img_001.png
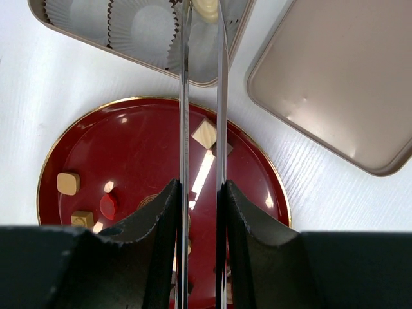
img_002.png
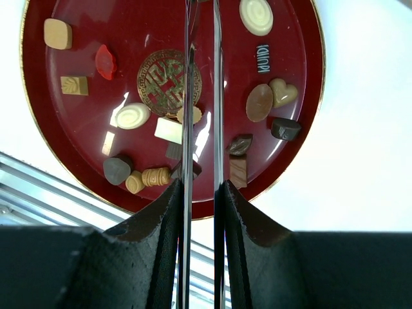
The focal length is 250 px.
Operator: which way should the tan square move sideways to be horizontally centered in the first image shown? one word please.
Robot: Right.
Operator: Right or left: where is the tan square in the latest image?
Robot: Left.
